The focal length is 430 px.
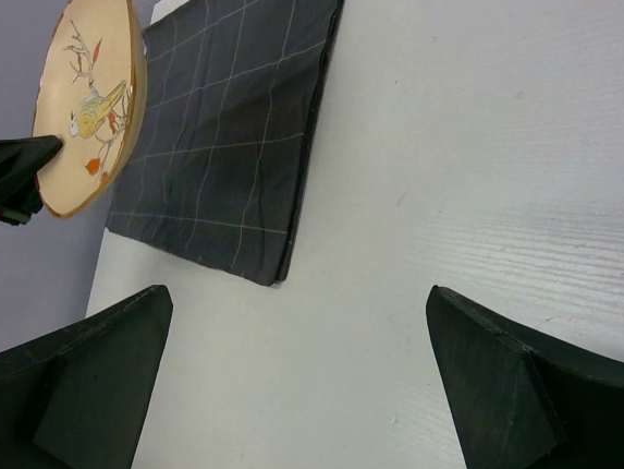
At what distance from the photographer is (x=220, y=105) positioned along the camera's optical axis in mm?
510

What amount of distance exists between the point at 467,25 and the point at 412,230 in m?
0.144

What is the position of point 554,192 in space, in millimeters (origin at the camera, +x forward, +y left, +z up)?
(235, -131, 23)

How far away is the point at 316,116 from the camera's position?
385 mm

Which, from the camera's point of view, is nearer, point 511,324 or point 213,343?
point 511,324

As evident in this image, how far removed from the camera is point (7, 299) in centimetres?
69.6

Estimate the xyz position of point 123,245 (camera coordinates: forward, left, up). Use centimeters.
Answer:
(66.1, 29.6, -1.8)

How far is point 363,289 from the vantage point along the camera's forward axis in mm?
314

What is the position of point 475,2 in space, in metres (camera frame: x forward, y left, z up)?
(0.291, -0.110, 0.157)

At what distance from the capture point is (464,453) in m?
0.116

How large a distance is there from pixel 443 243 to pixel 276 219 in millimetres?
166

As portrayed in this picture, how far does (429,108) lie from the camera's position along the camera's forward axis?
30.2cm

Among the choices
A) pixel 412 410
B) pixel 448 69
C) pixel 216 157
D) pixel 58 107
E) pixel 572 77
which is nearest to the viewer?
pixel 572 77

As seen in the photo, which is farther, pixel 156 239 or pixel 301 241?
pixel 156 239

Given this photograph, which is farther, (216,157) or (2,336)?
(2,336)

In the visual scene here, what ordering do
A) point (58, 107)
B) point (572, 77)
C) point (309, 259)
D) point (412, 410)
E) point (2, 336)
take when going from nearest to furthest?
point (572, 77)
point (412, 410)
point (309, 259)
point (58, 107)
point (2, 336)

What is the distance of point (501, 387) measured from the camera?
3.69 inches

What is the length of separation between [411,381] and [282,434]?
5.17 inches

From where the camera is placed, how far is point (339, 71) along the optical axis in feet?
1.232

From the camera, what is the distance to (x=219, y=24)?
1.810 ft

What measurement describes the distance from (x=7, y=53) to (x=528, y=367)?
2.770 feet

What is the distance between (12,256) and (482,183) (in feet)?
2.456

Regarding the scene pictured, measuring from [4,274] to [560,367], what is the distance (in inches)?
32.67
